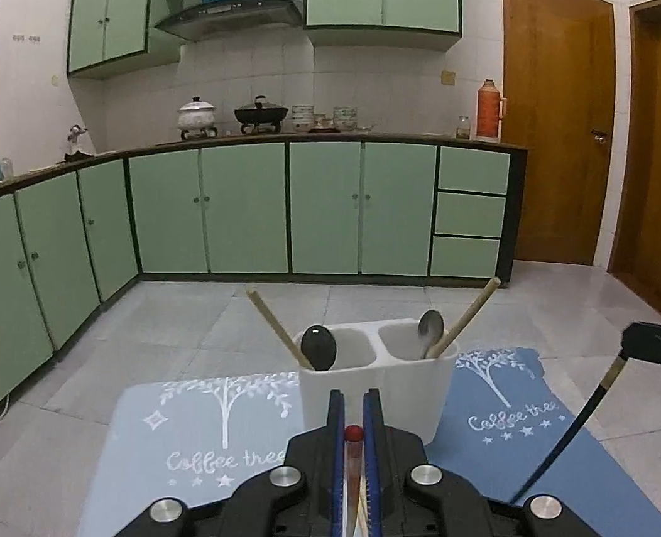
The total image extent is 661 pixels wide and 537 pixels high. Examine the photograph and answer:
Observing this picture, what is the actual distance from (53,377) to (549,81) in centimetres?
312.1

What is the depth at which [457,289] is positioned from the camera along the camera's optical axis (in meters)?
1.981

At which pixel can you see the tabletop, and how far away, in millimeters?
(146, 477), 322 millimeters

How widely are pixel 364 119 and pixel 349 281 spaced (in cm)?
100.0

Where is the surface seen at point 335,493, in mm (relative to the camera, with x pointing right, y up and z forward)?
(1, -48, 73)

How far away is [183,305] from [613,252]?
280.0 centimetres

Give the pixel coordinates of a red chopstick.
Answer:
(353, 477)

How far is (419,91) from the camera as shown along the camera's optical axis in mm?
2135

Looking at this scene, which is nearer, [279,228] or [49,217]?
[49,217]

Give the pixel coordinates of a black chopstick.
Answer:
(585, 412)

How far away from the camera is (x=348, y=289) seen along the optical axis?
77.57 inches

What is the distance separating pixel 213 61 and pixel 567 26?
233.1 centimetres

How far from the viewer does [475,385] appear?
1.522 ft

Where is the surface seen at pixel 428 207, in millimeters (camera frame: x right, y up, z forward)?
(483, 306, 1855)

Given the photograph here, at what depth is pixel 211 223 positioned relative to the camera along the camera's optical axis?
6.505 feet

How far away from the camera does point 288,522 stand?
63mm

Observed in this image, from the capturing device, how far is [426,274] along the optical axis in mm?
1985

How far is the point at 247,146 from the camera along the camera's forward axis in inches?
71.69

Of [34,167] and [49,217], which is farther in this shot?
[34,167]

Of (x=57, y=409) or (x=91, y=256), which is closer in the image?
(x=57, y=409)
